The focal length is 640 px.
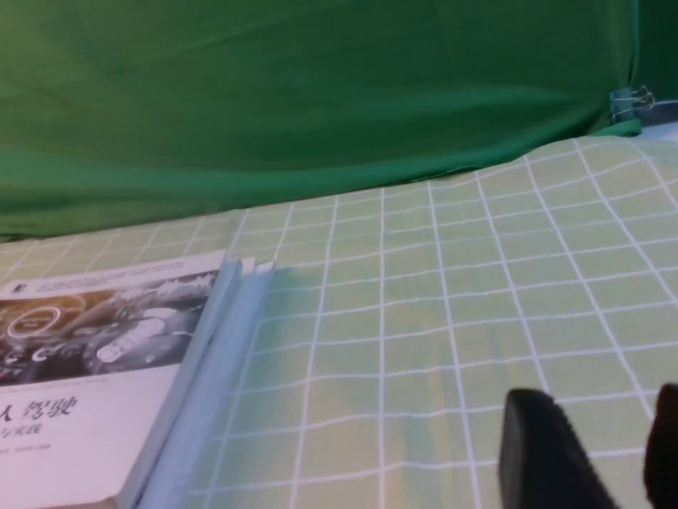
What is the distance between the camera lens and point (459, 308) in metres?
0.38

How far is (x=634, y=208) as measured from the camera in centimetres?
42.7

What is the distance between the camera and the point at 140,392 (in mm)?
322

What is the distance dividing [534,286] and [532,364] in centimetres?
7.1

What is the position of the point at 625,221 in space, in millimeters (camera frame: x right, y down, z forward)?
(189, -22, 417)

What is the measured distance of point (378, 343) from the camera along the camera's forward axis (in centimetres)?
37.2

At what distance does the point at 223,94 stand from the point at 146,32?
0.252 ft

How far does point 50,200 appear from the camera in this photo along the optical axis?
24.27 inches

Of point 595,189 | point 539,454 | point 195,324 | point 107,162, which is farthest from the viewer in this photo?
point 107,162

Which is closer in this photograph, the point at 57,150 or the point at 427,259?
the point at 427,259

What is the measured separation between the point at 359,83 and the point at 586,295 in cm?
28.2

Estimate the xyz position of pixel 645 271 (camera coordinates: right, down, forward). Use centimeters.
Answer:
(17.9, 1.0, 36.8)

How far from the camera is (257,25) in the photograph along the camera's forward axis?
1.735 feet

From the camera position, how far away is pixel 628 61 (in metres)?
0.52

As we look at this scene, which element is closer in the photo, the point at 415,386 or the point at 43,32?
the point at 415,386

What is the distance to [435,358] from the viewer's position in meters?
0.35

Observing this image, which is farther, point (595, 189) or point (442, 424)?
point (595, 189)

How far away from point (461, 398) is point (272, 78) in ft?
1.13

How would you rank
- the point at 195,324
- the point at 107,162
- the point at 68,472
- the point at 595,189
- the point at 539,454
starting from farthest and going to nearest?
the point at 107,162 > the point at 595,189 > the point at 195,324 > the point at 68,472 > the point at 539,454

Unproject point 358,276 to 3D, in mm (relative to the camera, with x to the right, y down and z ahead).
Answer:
(13, 15, 441)

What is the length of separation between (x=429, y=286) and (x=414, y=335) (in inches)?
1.96

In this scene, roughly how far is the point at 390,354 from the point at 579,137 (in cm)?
29.7

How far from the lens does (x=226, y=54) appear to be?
54.7 cm
